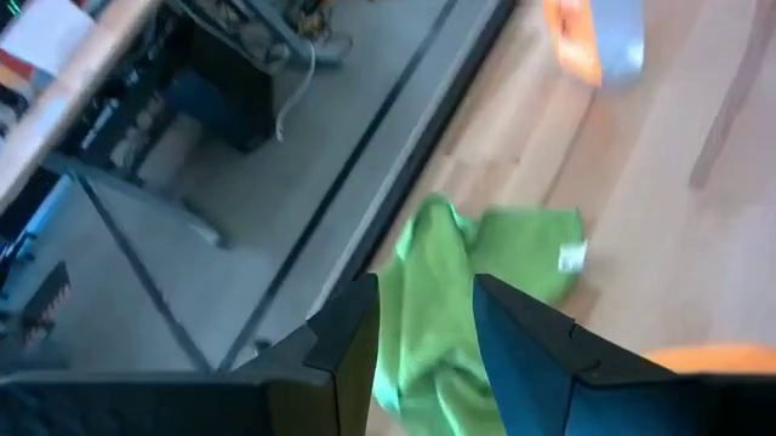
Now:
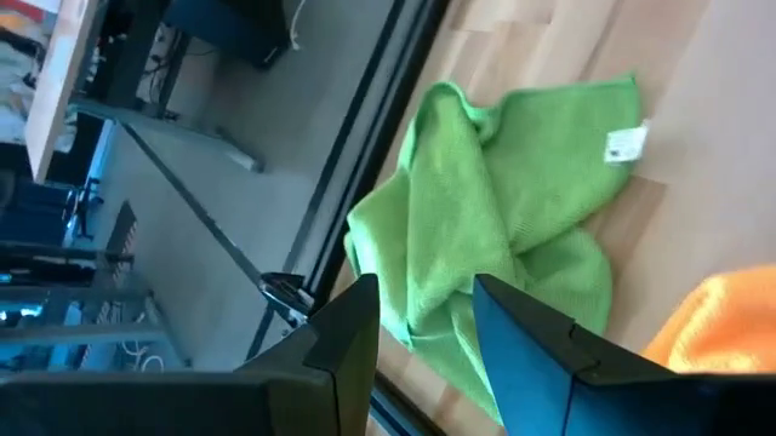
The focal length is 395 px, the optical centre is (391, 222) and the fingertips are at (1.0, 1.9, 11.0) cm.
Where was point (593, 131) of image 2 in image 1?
[549, 246]
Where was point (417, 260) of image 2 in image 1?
[410, 330]
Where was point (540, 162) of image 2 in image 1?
[510, 265]
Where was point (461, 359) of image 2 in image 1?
[443, 427]
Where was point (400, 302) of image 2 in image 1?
[392, 367]
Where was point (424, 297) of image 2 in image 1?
[415, 362]
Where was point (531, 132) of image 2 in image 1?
[504, 242]
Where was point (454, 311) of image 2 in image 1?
[438, 378]
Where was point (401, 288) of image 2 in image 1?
[395, 355]
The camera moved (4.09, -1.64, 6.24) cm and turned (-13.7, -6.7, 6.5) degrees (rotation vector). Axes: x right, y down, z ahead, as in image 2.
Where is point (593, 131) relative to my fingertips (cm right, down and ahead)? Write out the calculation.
Match in image 1: (549, 246)
Lens distortion: small, but there's too little parallax to triangulate reliably
Depth by eye ≈ 23.9 cm
Right of the camera ≈ 12.4 cm
Down from the camera ≈ -5.6 cm
Offset = (right, down, depth) − fingertips = (12.4, -5.6, 23.9) − (1.0, 1.9, 11.0) = (11.4, -7.5, 12.9) cm
Would the fingertips close on that exact spot? no
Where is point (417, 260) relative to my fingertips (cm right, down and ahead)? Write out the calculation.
Match in image 1: (410, 330)
Lens distortion: small
With the camera's turn undone = (410, 330) rotated by (13.7, 6.7, -6.5) degrees = (462, 229)
Parallax in x = 462 − 417 = 45 px
Pixels from centre = 462 − 391 = 71 px
Depth = (focal length × move right − pixels from centre × move ahead) ÷ parallax = (395 × 4.09 − 71 × 6.24) ÷ 45 = (1615.55 − 443.04) ÷ 45 = 1172.51 ÷ 45 = 26.1 cm
Right of the camera = (x − centre x) × depth ÷ focal length = (417 − 391) × 26.1 ÷ 395 = 1.7 cm
Down from the camera = (y − centre y) × depth ÷ focal length = (260 − 222) × 26.1 ÷ 395 = 2.5 cm
Offset = (right, down, depth) − fingertips = (1.7, 2.5, 26.1) − (1.0, 1.9, 11.0) = (0.7, 0.6, 15.1) cm
Would the fingertips close on that exact spot? no
